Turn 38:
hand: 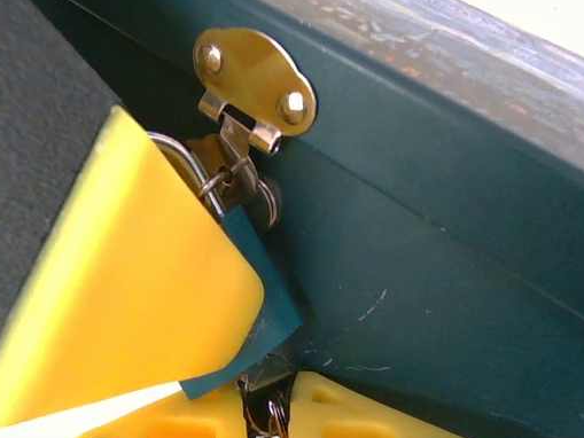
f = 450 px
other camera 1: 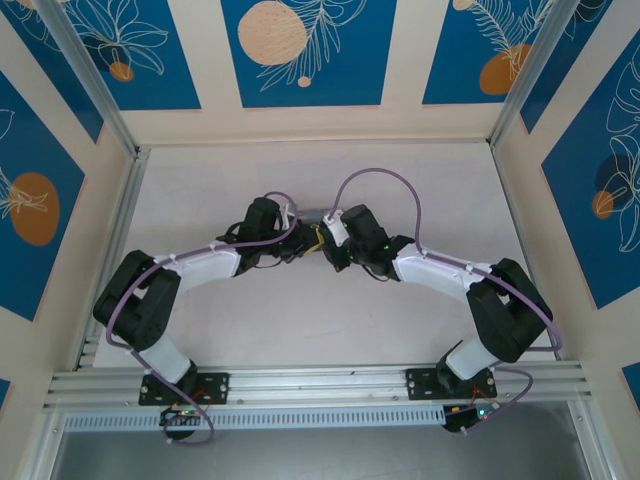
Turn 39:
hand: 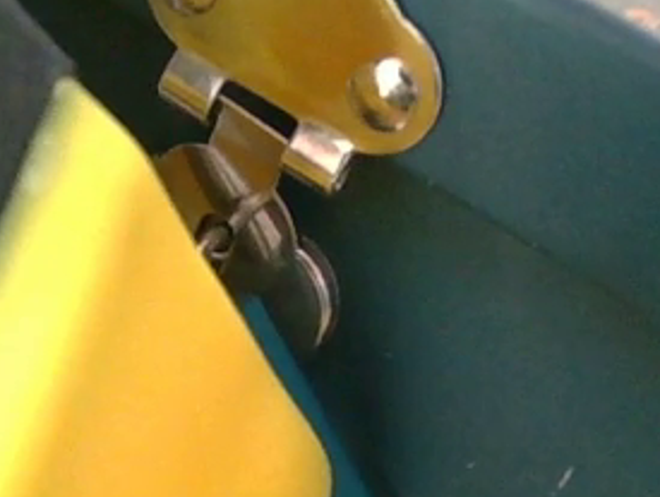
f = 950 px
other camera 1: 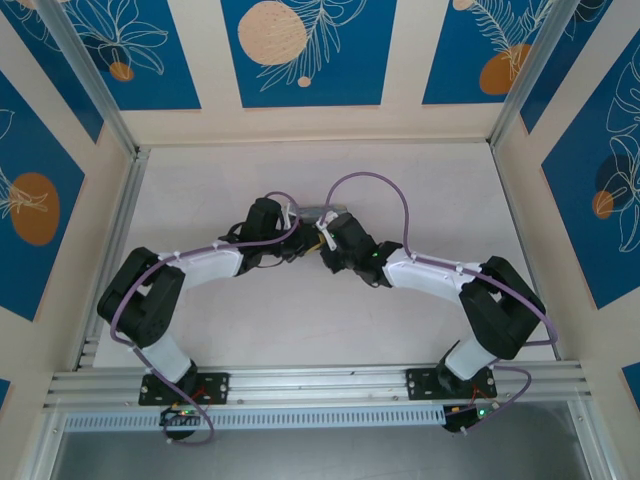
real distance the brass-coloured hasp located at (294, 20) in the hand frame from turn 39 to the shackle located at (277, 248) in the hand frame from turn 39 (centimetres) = 1.7
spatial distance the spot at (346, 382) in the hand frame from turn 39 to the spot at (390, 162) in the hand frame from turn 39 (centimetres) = 2.2
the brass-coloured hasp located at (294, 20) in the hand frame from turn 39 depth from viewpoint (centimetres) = 6.2
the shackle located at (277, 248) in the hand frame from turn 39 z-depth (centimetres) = 7.1
